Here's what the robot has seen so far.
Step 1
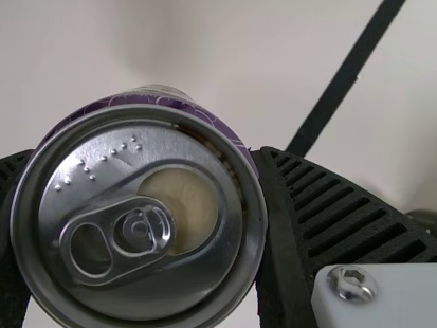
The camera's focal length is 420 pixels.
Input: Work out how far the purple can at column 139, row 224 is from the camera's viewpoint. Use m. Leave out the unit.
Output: 0.089
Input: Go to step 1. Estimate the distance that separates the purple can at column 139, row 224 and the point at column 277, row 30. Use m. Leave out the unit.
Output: 0.290
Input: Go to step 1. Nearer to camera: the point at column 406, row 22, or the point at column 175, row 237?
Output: point at column 175, row 237
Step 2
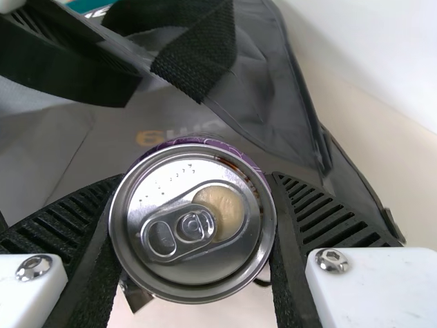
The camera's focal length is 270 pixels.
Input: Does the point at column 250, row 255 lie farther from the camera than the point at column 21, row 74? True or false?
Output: false
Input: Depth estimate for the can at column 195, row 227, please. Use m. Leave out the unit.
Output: 0.089
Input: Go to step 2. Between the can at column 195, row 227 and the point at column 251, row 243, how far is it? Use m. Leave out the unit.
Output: 0.020
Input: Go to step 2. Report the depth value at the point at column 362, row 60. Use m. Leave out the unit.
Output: 0.377
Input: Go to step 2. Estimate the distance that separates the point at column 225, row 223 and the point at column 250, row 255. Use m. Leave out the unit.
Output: 0.014
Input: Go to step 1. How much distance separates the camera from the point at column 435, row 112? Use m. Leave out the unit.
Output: 0.396
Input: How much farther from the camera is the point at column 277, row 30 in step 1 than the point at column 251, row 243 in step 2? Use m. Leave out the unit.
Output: 0.253
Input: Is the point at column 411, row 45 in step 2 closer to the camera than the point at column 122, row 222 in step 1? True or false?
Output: false
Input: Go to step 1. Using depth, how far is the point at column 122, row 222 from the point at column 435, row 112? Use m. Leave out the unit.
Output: 0.381
